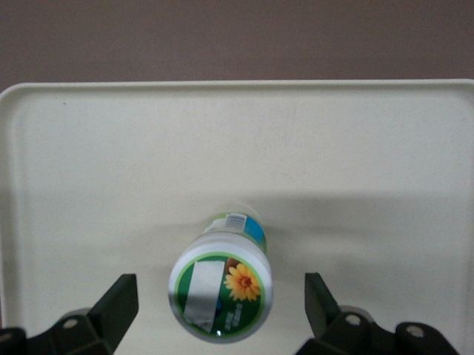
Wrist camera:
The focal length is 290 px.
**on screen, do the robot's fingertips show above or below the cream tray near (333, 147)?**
below

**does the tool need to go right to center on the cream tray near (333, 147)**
yes

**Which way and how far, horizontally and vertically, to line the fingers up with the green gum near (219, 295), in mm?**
left by 1 millimeter and down by 5 millimeters

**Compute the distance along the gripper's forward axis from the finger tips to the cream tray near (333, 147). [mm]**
70 millimeters

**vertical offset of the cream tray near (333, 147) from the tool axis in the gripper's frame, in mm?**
up by 68 millimeters

